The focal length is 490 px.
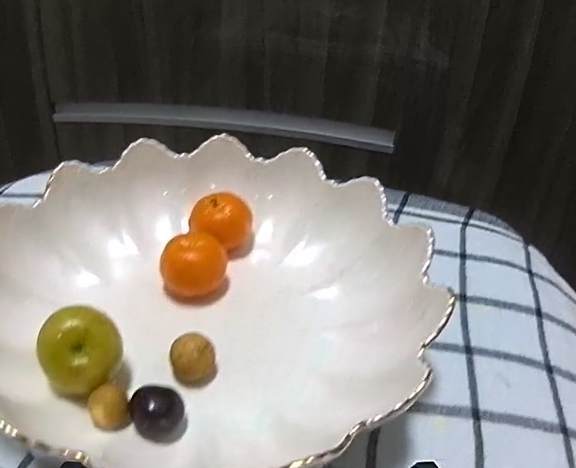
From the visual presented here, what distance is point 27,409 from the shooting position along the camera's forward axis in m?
0.202

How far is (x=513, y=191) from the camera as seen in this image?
0.749 m

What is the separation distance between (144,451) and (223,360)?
75 millimetres

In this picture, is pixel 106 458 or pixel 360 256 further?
pixel 360 256

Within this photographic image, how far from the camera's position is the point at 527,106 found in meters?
0.669

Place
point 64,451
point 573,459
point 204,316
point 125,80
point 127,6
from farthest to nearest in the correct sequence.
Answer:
point 125,80 → point 127,6 → point 204,316 → point 573,459 → point 64,451

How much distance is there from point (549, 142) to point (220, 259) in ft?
2.006

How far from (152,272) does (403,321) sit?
0.574 ft

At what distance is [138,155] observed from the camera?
36.0cm

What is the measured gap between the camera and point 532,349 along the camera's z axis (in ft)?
1.007

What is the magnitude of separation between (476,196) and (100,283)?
0.630 meters

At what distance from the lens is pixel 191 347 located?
252mm

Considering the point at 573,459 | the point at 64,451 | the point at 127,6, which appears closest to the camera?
the point at 64,451

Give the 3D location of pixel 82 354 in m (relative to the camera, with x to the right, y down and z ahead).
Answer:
(-0.102, 0.057, 0.225)

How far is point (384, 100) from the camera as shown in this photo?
713 millimetres

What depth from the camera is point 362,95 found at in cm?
71.4

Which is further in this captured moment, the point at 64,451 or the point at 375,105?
the point at 375,105

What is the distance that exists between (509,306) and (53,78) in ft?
2.510

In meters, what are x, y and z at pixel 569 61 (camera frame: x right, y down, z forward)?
(0.409, -0.271, 0.615)

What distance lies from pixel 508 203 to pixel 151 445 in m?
0.711

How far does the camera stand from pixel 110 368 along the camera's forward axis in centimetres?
23.2

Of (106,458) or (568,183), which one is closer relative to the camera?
(106,458)

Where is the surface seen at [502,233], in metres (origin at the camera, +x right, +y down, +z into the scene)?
(0.196, -0.007, 0.426)
